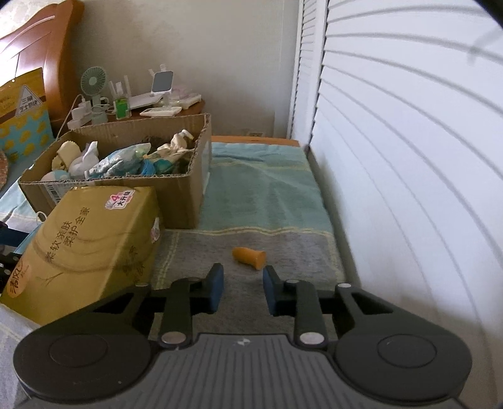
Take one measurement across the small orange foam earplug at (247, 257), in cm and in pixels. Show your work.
Actual size ≈ 2.7 cm
Endpoints: (232, 255), (265, 261)
Size in the image = √((265 − 232)² + (261 − 255)²) = 34 px
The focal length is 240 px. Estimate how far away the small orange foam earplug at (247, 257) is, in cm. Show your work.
Depth = focal length × actual size ÷ size in the image = 240 × 2.7 ÷ 34 = 19.1 cm
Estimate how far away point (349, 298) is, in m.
0.075
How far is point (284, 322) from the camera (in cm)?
14.9
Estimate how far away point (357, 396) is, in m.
0.035
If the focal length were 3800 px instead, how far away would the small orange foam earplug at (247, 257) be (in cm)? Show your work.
Depth = focal length × actual size ÷ size in the image = 3800 × 2.7 ÷ 34 = 301.8 cm
